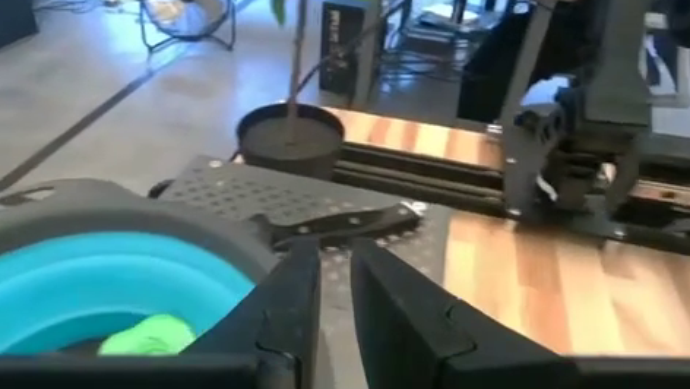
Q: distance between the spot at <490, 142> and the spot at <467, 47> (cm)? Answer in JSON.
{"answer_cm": 207.0}
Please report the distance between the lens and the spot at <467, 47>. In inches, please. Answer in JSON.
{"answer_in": 102.0}
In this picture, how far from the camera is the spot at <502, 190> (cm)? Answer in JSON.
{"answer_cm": 60.0}
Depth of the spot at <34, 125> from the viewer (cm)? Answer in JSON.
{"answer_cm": 212.6}
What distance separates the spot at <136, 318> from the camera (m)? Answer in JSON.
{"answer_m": 0.235}
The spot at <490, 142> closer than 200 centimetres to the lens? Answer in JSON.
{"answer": true}
